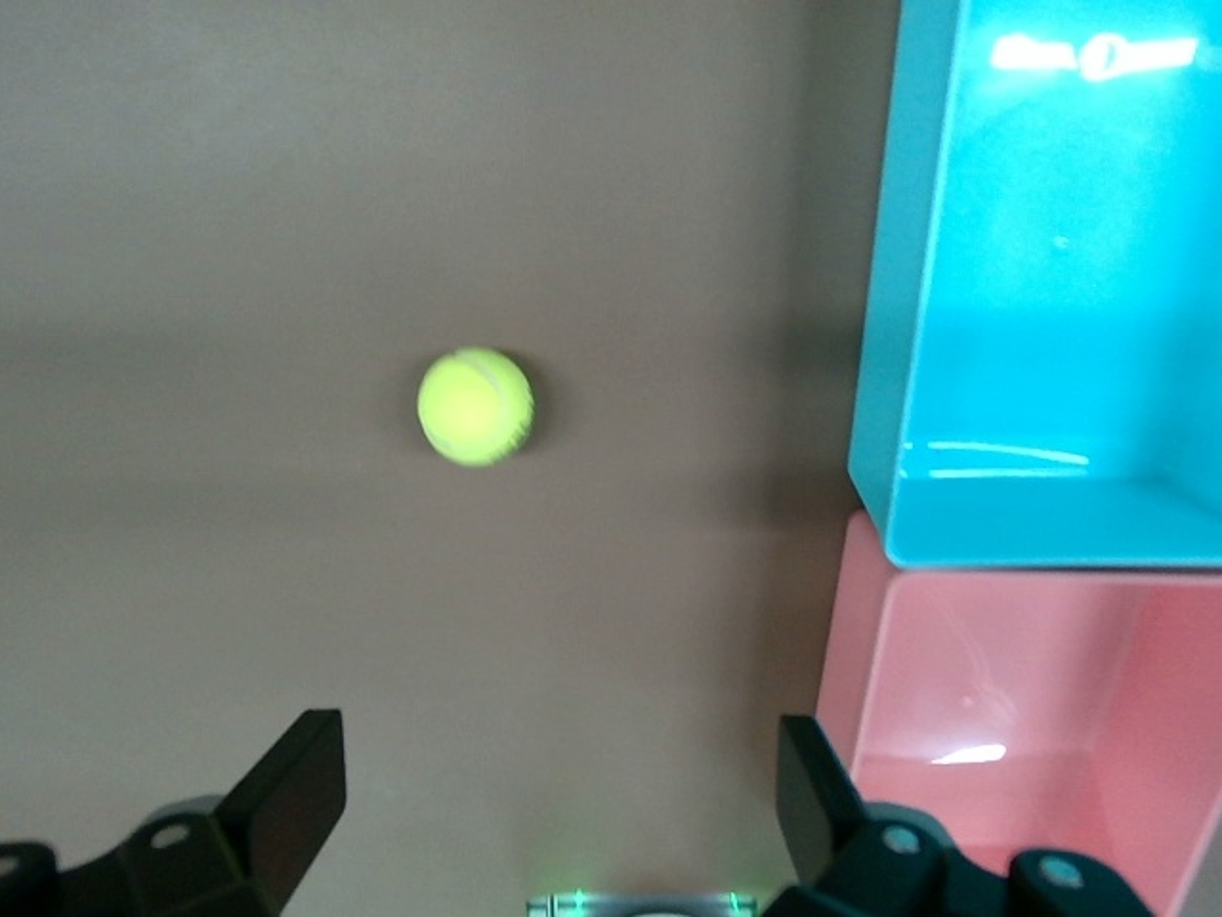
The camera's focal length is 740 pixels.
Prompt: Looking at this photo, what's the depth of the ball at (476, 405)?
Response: Maybe 41 centimeters.

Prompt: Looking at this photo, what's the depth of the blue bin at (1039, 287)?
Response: Maybe 44 centimeters.

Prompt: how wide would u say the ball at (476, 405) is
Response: roughly 7 centimeters

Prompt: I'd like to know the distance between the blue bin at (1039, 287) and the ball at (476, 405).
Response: That's roughly 34 centimeters.

